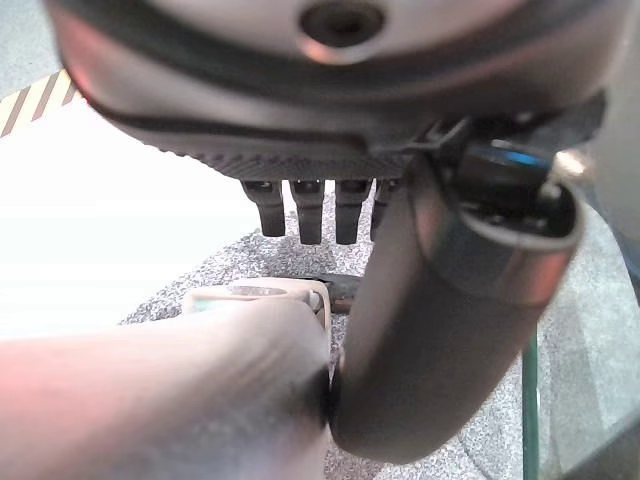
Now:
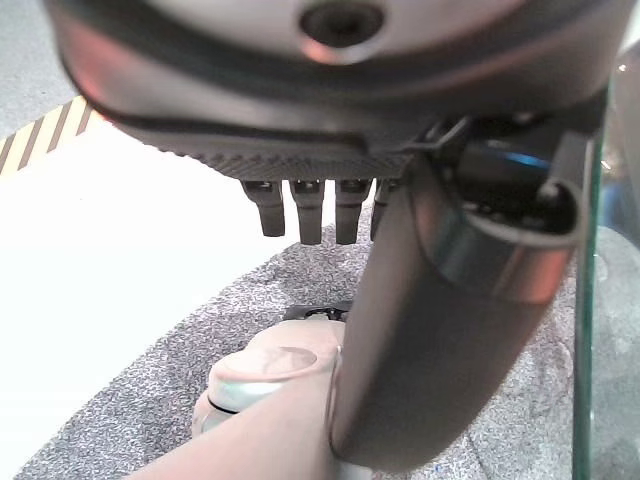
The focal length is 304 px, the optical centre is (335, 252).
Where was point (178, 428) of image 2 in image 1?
hidden
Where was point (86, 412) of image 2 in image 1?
hidden
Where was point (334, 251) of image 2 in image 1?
hidden
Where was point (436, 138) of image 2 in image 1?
on the gripper
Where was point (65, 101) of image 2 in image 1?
[52, 72]
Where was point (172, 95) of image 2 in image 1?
on the gripper
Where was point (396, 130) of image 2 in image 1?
on the gripper
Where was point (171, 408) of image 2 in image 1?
hidden
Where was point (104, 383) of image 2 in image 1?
hidden
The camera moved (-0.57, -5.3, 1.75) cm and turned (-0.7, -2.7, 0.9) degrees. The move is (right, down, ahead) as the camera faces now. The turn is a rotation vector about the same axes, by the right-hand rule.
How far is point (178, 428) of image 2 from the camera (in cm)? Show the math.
In image 1: hidden, so can't triangulate
Estimated depth ≈ 44.7 cm
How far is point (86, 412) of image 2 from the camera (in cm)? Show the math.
In image 1: hidden, so can't triangulate
Estimated depth ≈ 44.1 cm
